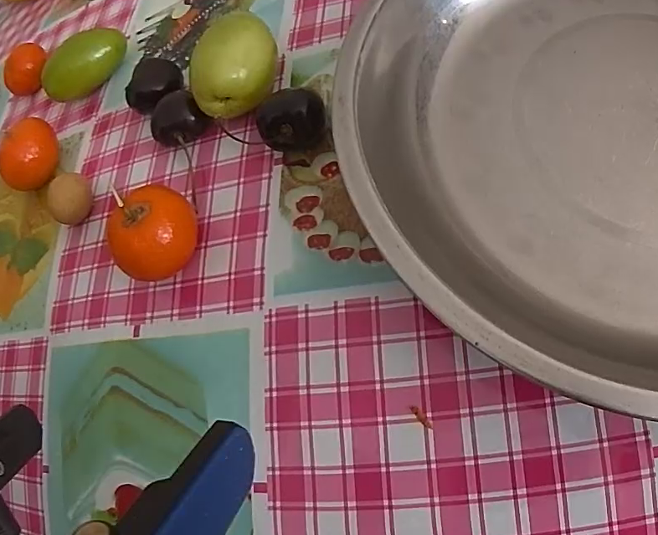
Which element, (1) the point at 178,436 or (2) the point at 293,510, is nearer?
(2) the point at 293,510

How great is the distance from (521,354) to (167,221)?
0.133 metres

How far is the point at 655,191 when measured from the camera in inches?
5.92

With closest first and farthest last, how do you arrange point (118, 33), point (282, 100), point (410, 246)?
point (410, 246) < point (282, 100) < point (118, 33)

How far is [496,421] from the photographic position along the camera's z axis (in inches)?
5.70

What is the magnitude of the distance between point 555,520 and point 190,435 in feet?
0.422

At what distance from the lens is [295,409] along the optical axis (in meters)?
0.169

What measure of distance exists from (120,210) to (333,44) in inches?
4.70

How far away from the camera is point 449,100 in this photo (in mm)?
190

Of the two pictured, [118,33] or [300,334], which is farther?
[118,33]

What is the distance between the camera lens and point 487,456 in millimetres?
142

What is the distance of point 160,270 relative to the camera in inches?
7.49

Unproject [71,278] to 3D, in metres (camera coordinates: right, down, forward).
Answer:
(-0.129, 0.005, 0.232)

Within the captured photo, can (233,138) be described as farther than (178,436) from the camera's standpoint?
Yes

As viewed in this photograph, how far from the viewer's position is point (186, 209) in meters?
0.194

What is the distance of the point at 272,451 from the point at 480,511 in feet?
0.233

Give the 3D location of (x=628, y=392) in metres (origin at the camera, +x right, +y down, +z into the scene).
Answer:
(0.070, 0.030, 0.104)

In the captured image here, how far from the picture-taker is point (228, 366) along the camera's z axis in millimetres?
184

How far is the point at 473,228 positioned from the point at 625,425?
0.082 meters

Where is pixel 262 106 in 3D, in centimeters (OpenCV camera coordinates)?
(-2.8, -6.3, 19.7)

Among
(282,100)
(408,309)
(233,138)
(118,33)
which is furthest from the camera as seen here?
(118,33)

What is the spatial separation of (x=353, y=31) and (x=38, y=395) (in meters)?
0.213

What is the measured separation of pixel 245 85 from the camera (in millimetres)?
201
